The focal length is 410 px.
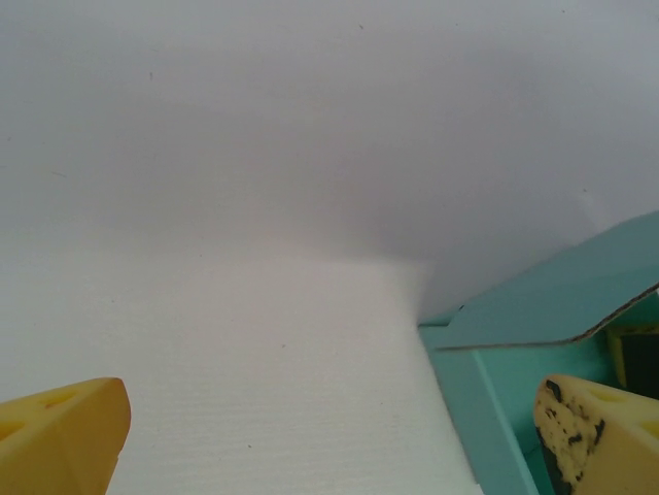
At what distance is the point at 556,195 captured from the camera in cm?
29.3

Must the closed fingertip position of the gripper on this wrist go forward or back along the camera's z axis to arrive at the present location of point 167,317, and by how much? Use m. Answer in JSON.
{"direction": "forward", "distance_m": 0.096}

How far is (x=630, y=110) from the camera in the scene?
343mm

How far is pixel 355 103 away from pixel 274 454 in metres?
0.199

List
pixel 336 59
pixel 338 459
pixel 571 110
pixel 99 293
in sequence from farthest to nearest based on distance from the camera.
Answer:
1. pixel 571 110
2. pixel 336 59
3. pixel 338 459
4. pixel 99 293

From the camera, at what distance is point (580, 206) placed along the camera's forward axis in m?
0.300

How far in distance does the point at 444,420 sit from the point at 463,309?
0.064 metres

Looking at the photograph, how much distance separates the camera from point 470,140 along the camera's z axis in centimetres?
27.3

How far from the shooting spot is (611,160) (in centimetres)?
32.3

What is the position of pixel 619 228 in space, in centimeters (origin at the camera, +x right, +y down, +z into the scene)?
(21.6, -1.4, 29.4)

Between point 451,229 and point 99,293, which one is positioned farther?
point 451,229

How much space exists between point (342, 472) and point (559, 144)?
275 mm

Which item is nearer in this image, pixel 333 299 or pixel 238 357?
pixel 238 357

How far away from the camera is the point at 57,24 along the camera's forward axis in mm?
193

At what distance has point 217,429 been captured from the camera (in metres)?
0.188

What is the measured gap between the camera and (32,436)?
0.066 meters

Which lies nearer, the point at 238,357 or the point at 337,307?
the point at 238,357

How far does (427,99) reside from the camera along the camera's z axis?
266mm

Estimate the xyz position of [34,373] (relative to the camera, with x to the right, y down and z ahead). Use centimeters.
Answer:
(-12.2, 5.3, 16.7)

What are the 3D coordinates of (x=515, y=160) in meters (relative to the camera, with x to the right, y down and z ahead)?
(0.134, -0.062, 0.285)

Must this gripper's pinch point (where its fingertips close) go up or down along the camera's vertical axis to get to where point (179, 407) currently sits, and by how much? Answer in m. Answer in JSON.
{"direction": "down", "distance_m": 0.039}

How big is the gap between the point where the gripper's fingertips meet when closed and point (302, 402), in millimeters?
120

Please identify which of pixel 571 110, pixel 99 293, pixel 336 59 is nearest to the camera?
pixel 99 293

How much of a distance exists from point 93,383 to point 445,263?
8.08 inches

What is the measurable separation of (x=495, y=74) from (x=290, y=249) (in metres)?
0.206

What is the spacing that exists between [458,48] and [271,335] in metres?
0.235

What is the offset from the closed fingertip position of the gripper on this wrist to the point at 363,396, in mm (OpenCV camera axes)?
(18, 45, 123)
